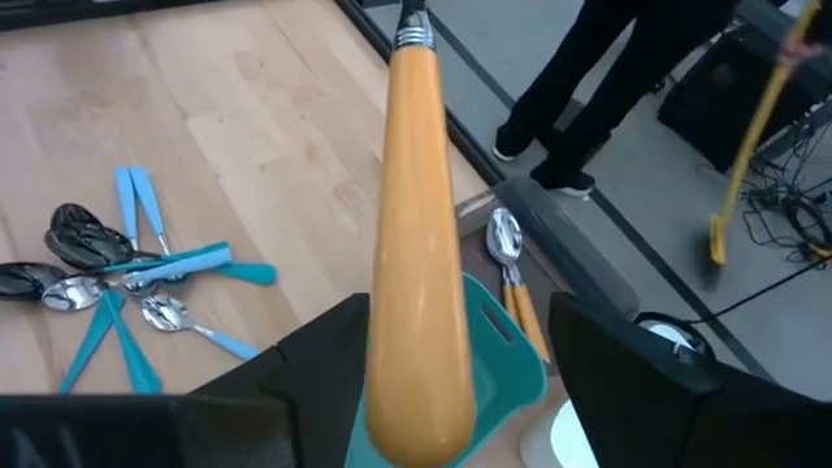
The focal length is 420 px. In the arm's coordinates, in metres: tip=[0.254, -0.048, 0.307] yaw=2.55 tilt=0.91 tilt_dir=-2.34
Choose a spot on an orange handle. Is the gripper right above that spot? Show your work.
Orange handle: at (420, 378)
Spot straight below the gripper: (349, 434)
Gap right in the picture: about -0.017 m, after correcting for the viewing angle (in raw pixels, the point is right of the landing spot)
Gap up in the picture: about -0.025 m, after correcting for the viewing angle (in raw pixels, the point is above the landing spot)
Picture right, in the arm's axes = (cos(yaw), sin(yaw)) = (cos(2.55), sin(2.55)) = (-0.830, 0.558)
Picture up, in the arm's axes = (-sin(yaw), cos(yaw)) = (-0.558, -0.830)
Move = gap right * picture right + gap up * picture up = -0.017 * (-0.830, 0.558) + (-0.025) * (-0.558, -0.830) = (0.028, 0.011) m
Goal = tip + move = (0.254, -0.048) + (0.028, 0.011) = (0.282, -0.037) m
Length of the move = sqrt(0.028^2 + 0.011^2) = 0.030 m
Lined up (within 0.02 m)? 0.030 >= 0.02, so no
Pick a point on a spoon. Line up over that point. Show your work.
Spoon: at (165, 313)
Spot straight below the gripper: (349, 434)
Gap right in the picture: about -0.180 m
Gap up in the picture: about 0.095 m
Picture right, in the arm's axes = (cos(yaw), sin(yaw)) = (cos(2.55), sin(2.55)) = (-0.830, 0.558)
Picture up, in the arm's axes = (-sin(yaw), cos(yaw)) = (-0.558, -0.830)
Move = gap right * picture right + gap up * picture up = -0.180 * (-0.830, 0.558) + 0.095 * (-0.558, -0.830) = (0.096, -0.179) m
Goal = tip + move = (0.254, -0.048) + (0.096, -0.179) = (0.350, -0.227) m
Length of the move = sqrt(0.096^2 + (-0.179)^2) = 0.203 m
Lined up to begin with (within 0.02 m)? 0.203 >= 0.02, so no
